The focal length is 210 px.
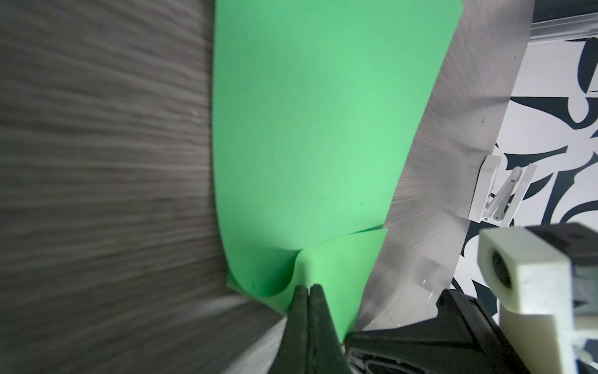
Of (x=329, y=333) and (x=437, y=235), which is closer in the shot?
(x=329, y=333)

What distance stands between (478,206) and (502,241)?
1.537 feet

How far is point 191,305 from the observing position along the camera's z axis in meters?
0.06

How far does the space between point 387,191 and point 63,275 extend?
131mm

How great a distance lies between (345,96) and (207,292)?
0.253 ft

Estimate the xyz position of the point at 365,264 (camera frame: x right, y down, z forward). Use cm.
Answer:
(4.0, 5.2, 13.7)

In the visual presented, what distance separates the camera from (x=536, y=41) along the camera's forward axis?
1.746 feet

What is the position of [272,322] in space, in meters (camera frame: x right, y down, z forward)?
(-0.014, 0.057, 0.089)

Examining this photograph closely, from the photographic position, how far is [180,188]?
0.05 meters

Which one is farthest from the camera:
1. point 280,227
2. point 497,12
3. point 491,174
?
point 491,174

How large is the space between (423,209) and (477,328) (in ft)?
0.32

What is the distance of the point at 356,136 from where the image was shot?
0.09 m

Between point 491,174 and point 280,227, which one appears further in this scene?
point 491,174

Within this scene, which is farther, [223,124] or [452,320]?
[452,320]

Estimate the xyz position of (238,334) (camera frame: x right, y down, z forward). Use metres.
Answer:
(-0.025, 0.054, 0.077)

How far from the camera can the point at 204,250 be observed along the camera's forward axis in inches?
2.35

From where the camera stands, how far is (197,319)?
0.209ft

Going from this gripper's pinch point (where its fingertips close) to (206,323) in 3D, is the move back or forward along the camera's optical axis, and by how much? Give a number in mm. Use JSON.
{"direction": "back", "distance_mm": 28}

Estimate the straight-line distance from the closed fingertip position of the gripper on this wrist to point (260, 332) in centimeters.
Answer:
2.1

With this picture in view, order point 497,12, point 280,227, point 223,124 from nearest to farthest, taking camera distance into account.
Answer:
1. point 223,124
2. point 280,227
3. point 497,12

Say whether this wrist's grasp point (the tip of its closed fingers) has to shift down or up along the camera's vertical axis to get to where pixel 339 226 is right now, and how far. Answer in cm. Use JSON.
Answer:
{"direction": "up", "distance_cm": 2.9}

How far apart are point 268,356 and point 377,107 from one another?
114mm

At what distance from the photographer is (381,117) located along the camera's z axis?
9.7 cm

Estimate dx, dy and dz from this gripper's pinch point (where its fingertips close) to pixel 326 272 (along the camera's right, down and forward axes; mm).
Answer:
(11, -7, 11)

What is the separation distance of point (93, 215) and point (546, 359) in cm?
19.2

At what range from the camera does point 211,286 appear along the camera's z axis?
6.4cm

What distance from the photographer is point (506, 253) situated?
102 mm
